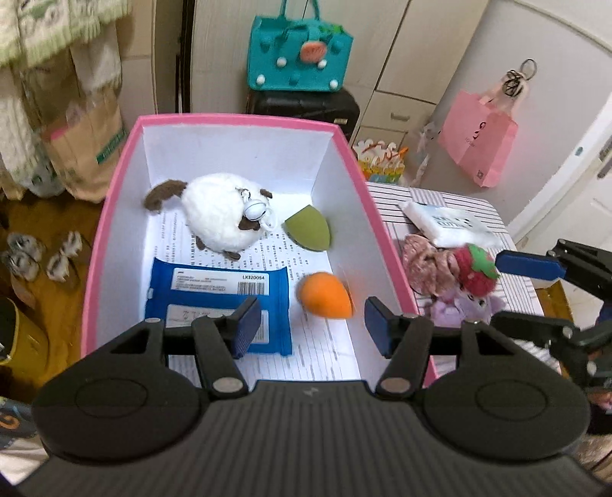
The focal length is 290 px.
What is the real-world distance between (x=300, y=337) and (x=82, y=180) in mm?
953

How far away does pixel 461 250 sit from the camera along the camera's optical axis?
11.81 inches

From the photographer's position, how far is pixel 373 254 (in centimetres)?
22.6

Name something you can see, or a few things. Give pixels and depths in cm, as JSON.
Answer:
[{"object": "barcode label", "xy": [220, 281], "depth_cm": 25.3}, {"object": "olive-green teardrop sponge", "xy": [309, 232], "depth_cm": 29.9}, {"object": "pinkish fuzzy scrunchie", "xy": [425, 260], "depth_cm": 31.4}, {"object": "red strawberry-shaped plush", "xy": [476, 269], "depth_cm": 28.1}, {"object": "purple plush", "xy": [464, 306], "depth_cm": 28.6}, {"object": "white tissue pack", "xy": [447, 224], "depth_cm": 34.5}]

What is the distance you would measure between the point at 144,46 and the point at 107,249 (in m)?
1.040

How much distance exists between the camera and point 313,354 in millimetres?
247

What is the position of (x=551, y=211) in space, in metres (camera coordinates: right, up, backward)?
(0.859, 0.085, -0.736)

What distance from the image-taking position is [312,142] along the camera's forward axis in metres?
0.297

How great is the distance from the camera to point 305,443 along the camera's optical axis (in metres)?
0.040

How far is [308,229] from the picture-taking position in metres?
0.299

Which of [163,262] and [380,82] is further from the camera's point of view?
[380,82]

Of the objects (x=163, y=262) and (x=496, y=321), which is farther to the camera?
(x=163, y=262)

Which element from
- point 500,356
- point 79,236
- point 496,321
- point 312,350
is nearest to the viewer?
point 500,356

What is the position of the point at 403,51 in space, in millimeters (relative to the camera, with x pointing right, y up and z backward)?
(367, 710, -894)

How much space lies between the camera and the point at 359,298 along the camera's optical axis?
0.821 feet

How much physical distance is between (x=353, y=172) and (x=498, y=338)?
0.203m

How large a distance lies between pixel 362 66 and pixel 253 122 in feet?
2.933

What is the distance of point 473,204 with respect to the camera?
18.49 inches
